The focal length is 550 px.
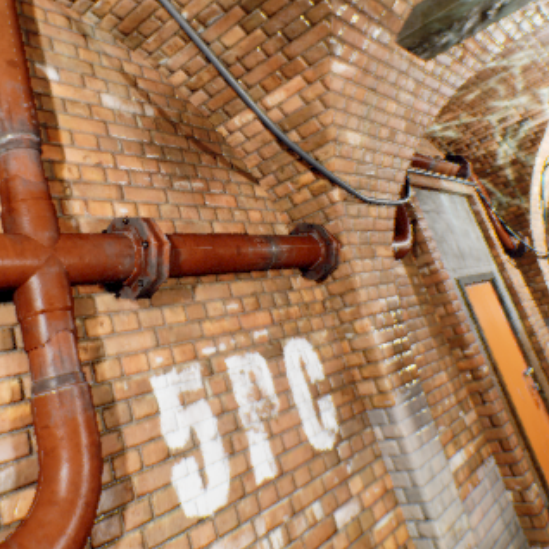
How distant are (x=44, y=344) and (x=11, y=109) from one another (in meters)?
0.96

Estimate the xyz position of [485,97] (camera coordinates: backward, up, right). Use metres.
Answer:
(-6.57, 2.07, 2.38)

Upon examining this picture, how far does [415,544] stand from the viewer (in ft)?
12.4

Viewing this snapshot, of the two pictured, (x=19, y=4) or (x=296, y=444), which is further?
(x=296, y=444)

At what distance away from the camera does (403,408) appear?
382cm

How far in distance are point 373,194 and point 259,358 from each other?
5.08 ft

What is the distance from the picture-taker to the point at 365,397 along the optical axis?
3863 millimetres

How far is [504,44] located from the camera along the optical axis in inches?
186

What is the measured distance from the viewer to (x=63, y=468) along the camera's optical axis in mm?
1860

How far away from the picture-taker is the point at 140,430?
7.76 ft

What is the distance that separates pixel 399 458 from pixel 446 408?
1.22 metres

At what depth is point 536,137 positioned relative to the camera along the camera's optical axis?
7.30 metres

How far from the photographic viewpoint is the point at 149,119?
3018mm

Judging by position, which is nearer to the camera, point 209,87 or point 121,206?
point 121,206

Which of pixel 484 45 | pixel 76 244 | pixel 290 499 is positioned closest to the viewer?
pixel 76 244

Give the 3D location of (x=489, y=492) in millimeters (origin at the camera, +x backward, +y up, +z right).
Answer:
(-4938, -1635, 1603)

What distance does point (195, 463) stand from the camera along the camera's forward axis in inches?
101

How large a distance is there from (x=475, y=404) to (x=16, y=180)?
4.47 m

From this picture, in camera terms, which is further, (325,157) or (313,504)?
(325,157)

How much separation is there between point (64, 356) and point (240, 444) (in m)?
1.16

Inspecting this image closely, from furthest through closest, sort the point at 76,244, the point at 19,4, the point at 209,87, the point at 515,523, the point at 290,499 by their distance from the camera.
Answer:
1. the point at 515,523
2. the point at 209,87
3. the point at 290,499
4. the point at 19,4
5. the point at 76,244

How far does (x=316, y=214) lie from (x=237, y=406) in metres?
1.42

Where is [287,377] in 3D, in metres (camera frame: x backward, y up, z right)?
(-3.30, -0.56, 0.05)
